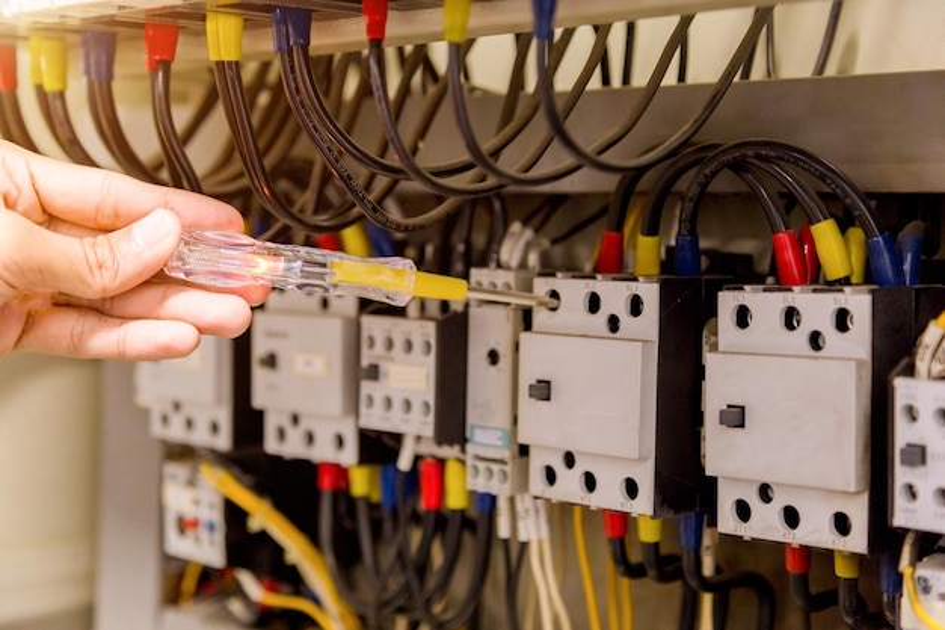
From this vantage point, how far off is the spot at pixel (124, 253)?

roughly 24.7 in

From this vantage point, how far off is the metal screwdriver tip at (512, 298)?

roughly 27.6 in

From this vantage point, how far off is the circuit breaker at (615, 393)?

roughly 26.7 in

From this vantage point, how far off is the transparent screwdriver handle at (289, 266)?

roughly 25.4 in

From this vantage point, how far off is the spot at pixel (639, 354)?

roughly 26.5 in

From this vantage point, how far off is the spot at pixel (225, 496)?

roughly 34.7 in

